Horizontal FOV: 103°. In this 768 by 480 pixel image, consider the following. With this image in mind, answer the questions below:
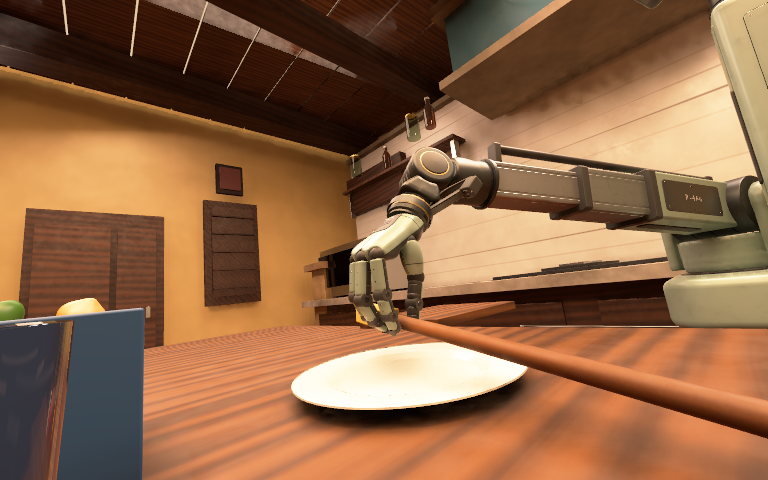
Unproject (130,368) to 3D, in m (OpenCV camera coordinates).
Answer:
(-0.152, 0.077, 0.185)

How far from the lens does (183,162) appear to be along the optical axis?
3.09 metres

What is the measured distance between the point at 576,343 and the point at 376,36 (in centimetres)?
270.4

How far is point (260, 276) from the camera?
337.5cm

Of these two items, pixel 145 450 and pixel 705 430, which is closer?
pixel 705 430

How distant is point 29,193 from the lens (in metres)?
2.34

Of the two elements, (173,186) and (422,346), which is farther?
(173,186)

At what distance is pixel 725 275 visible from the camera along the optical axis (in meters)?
0.54

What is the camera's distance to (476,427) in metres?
0.22

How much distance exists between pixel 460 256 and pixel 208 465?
261.2 centimetres

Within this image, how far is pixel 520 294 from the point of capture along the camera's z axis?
166.9 centimetres

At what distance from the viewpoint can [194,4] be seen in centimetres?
202.9

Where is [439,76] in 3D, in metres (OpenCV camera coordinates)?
(0.543, -1.600, 3.008)

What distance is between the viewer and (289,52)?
250.9 centimetres

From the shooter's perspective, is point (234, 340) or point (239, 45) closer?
point (234, 340)

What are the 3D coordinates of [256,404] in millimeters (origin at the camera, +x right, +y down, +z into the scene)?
(-136, 175, 327)

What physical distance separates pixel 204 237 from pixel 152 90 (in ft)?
4.23

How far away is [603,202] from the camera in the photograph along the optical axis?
52.7cm

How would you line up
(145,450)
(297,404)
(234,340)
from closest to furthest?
(145,450) < (297,404) < (234,340)

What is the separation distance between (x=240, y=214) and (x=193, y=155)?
75.3 cm

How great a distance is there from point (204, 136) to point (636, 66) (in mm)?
3708

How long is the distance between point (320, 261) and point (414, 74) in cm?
195.2

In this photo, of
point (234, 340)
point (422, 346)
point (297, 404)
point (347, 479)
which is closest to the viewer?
point (347, 479)
